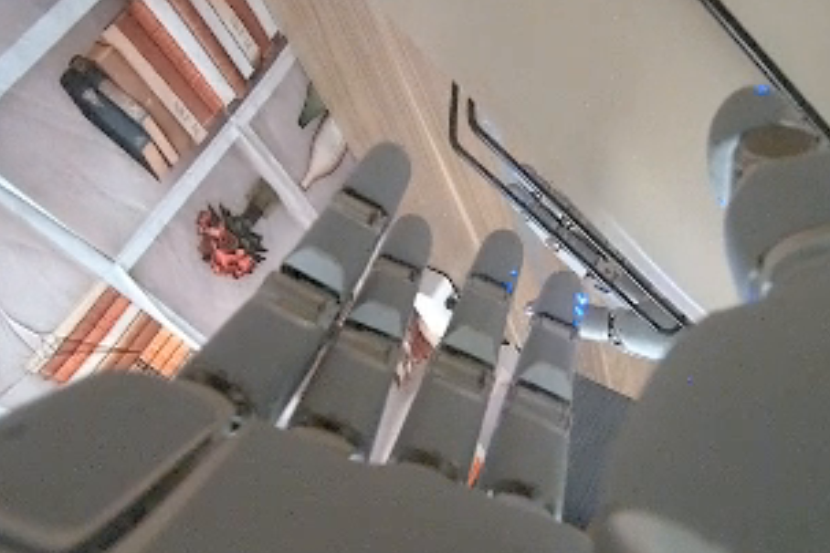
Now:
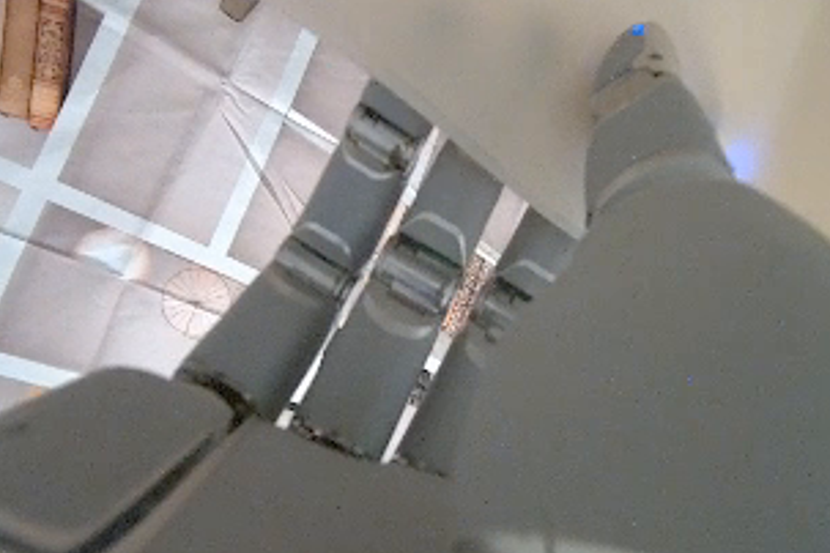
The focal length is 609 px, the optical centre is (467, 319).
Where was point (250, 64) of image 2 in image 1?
out of view
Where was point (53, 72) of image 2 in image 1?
out of view
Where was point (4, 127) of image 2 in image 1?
out of view
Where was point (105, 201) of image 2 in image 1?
out of view
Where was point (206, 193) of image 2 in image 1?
out of view
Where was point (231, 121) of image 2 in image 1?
out of view
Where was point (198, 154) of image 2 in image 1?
out of view
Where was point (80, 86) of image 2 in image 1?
out of view
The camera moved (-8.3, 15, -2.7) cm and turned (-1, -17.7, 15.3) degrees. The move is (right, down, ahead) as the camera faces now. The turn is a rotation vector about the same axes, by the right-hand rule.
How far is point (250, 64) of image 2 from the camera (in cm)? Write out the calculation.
Match in image 1: out of view, so can't triangulate
Depth ≈ 59.3 cm
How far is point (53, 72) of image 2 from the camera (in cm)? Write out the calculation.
Match in image 1: out of view, so can't triangulate
Depth ≈ 50.0 cm
